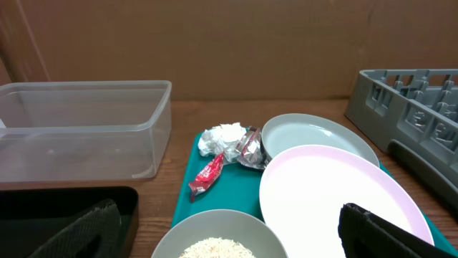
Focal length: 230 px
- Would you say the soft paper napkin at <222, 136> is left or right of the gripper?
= left
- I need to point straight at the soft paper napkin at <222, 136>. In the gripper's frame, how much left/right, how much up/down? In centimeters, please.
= left: 1.1; down: 10.3
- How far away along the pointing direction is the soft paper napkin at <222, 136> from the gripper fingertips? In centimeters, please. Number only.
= 26.3
